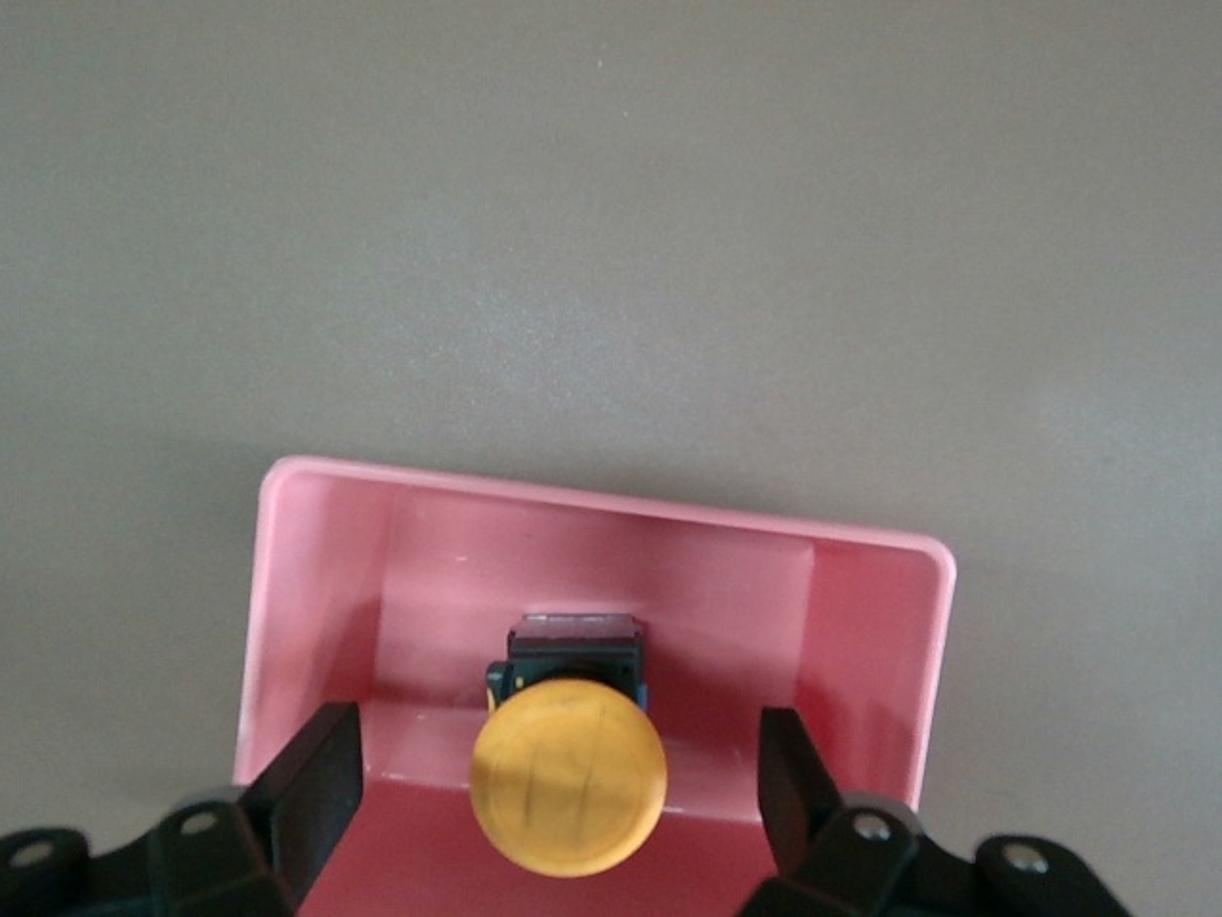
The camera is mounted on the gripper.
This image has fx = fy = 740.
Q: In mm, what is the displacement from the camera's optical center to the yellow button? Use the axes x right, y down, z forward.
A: (-9, 56, 140)
